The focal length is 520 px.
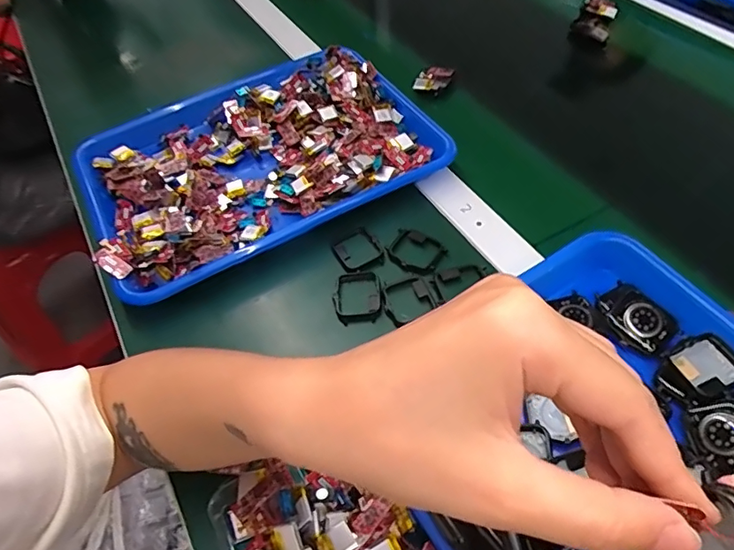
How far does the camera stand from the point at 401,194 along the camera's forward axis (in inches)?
19.49

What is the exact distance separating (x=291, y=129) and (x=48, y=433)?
37.4cm

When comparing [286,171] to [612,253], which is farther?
[286,171]

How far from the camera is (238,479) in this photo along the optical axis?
1.114 ft

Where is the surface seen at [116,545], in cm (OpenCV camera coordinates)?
(-39.2, 42.2, 81.8)

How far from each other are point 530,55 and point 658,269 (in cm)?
101.6

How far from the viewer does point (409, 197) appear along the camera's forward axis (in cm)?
49.5

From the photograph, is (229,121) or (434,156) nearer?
(434,156)

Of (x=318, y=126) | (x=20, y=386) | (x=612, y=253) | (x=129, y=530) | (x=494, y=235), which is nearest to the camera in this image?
(x=20, y=386)

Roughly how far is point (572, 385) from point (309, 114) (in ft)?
1.571

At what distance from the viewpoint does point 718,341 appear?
34.3 centimetres

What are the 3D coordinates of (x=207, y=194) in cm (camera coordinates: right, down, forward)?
(-15.7, -7.9, 51.6)

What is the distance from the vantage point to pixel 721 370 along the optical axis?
13.19 inches

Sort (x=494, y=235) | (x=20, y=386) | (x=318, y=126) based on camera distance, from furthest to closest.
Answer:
1. (x=318, y=126)
2. (x=494, y=235)
3. (x=20, y=386)

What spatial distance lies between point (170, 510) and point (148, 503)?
39mm

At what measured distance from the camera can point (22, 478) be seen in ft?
0.806

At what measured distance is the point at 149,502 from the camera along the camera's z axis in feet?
2.792

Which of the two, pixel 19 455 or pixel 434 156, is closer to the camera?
pixel 19 455

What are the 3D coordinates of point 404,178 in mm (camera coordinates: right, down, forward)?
(34, -89, 480)

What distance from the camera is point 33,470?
251mm

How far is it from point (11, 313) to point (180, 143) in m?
0.841

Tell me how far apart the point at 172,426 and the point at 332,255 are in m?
0.248

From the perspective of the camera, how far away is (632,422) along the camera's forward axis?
5.63 inches
